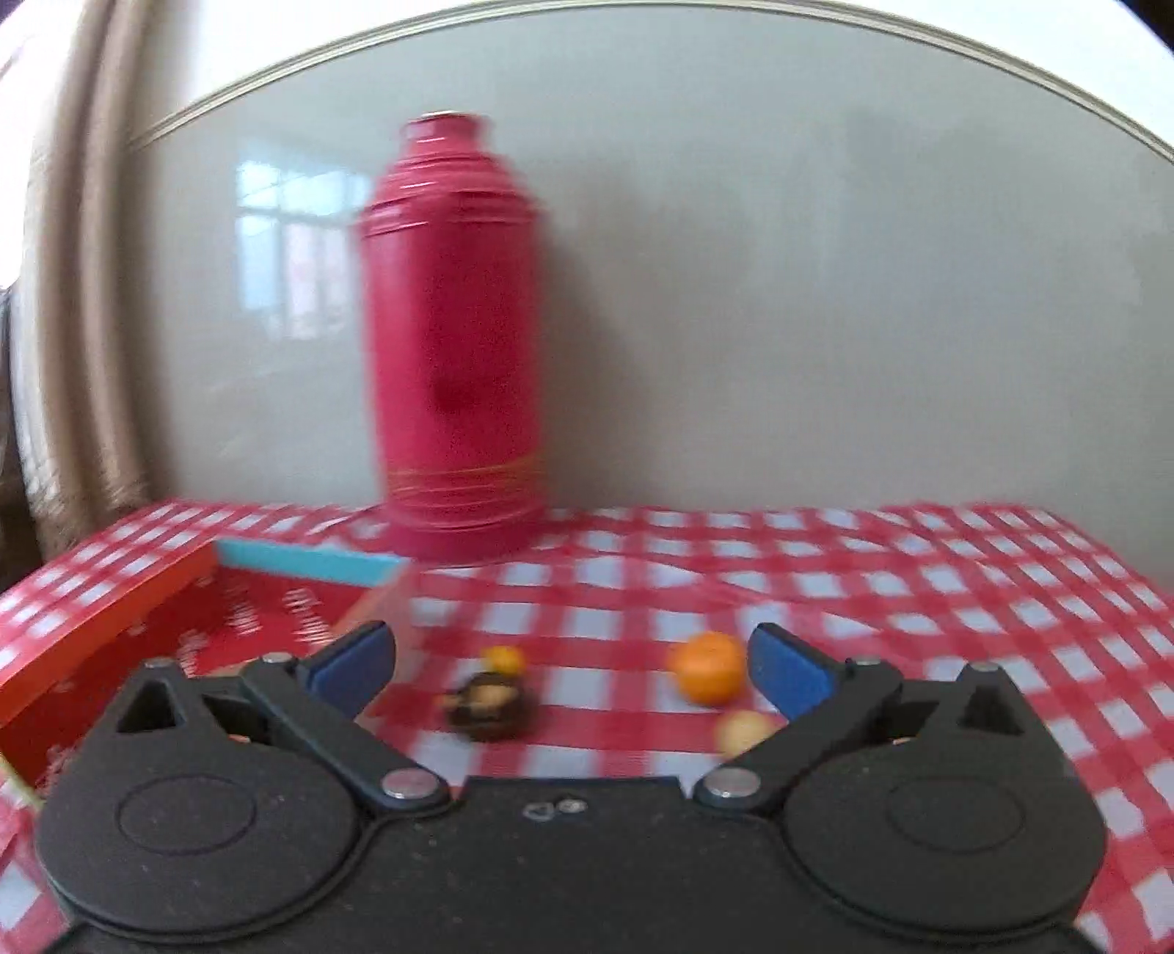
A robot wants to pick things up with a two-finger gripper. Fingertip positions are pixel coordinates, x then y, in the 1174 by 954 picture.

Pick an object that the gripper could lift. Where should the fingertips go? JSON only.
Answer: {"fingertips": [[424, 729], [557, 711]]}

